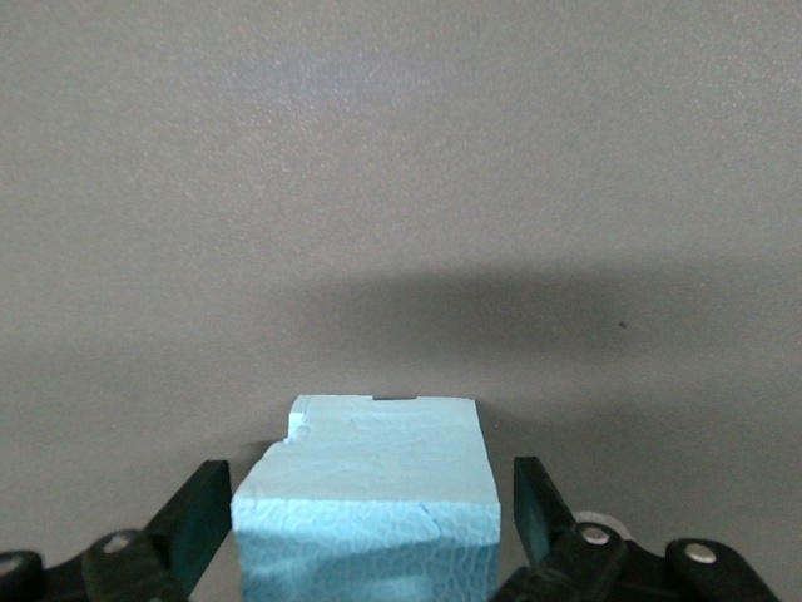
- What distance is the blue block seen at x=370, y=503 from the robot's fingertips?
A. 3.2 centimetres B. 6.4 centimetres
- B.
